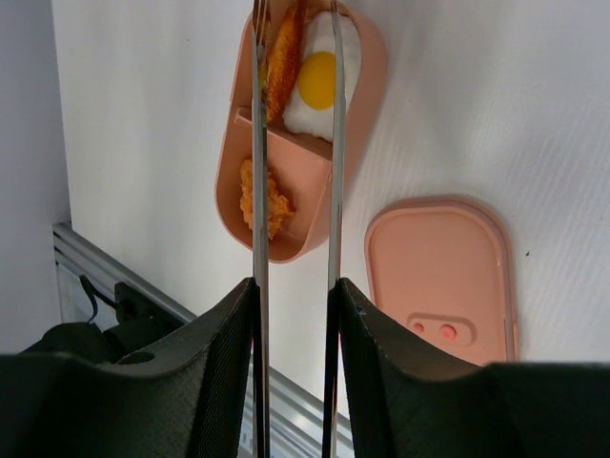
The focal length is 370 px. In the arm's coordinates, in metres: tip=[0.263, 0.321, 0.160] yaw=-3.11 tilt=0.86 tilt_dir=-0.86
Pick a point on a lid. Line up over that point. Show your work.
Lid: at (437, 253)
Where the gripper would land: (414, 223)
Gap right in the picture ≈ 0.016 m
Gap up in the picture ≈ -0.019 m
Picture right, in the arm's axes = (cos(yaw), sin(yaw)) = (cos(-3.11), sin(-3.11)) = (-1.000, -0.032)
Picture up, in the arm's axes = (-sin(yaw), cos(yaw)) = (0.032, -1.000)
Move = gap right · picture right + gap up · picture up = 0.016 · (-1.000, -0.032) + (-0.019) · (0.032, -1.000) = (-0.017, 0.018) m
Target = tip + move = (0.263, 0.321) + (-0.017, 0.018) = (0.246, 0.339) m
Distance to move = √((-0.017)² + 0.018²) = 0.025 m
Lined up to begin with (within 0.02 m)? 0.025 ≥ 0.02, so no
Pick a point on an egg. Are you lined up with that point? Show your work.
Egg: at (308, 114)
Where the gripper would land: (414, 223)
Gap right in the picture ≈ -0.086 m
Gap up in the picture ≈ 0.075 m
Picture right, in the arm's axes = (cos(yaw), sin(yaw)) = (cos(-3.11), sin(-3.11)) = (-1.000, -0.032)
Picture up, in the arm's axes = (-sin(yaw), cos(yaw)) = (0.032, -1.000)
Move = gap right · picture right + gap up · picture up = -0.086 · (-1.000, -0.032) + 0.075 · (0.032, -1.000) = (0.088, -0.072) m
Target = tip + move = (0.263, 0.321) + (0.088, -0.072) = (0.351, 0.249) m
Distance to move = √(0.088² + (-0.072)²) = 0.114 m
Lined up (within 0.02 m)? 0.114 ≥ 0.02, so no
